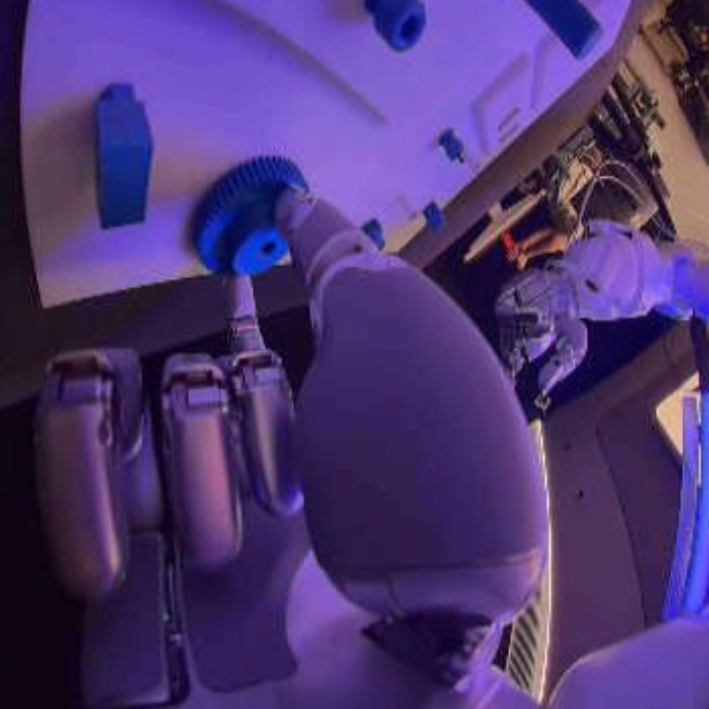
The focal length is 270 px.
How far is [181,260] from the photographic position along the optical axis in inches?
4.59

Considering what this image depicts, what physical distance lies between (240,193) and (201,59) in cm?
5.0

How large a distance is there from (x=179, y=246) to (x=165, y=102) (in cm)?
6.6

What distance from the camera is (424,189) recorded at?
0.773 feet

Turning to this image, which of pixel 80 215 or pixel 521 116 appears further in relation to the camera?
pixel 521 116

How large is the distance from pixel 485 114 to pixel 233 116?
0.585ft

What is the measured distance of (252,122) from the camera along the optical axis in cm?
7.9

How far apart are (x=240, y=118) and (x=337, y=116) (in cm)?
4.6

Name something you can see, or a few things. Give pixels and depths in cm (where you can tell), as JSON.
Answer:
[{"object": "gear", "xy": [248, 219]}, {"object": "blue block", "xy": [124, 150], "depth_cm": 3.5}]

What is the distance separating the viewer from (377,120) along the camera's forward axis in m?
0.118

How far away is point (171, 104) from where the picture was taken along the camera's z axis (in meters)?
0.053

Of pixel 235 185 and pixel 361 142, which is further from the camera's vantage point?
pixel 361 142

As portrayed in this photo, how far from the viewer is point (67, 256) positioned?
6.2 cm

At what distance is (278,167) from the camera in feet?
0.339

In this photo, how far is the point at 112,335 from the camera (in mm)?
136

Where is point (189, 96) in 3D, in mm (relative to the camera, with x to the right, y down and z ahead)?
(-45, -60, 55)

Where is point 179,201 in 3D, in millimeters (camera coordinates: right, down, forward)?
(-68, -48, 86)
